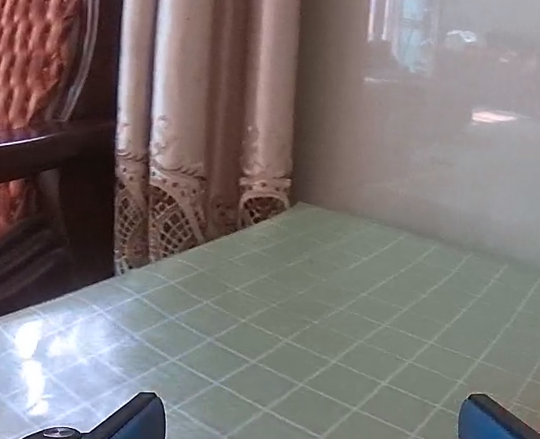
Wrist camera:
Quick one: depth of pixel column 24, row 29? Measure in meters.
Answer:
0.817
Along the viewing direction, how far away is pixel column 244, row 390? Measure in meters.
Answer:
0.324
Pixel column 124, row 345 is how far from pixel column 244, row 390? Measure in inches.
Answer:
3.4
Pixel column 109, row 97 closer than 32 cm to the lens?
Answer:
No
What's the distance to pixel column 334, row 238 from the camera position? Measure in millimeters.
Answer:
575
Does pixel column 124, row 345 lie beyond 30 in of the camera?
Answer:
No
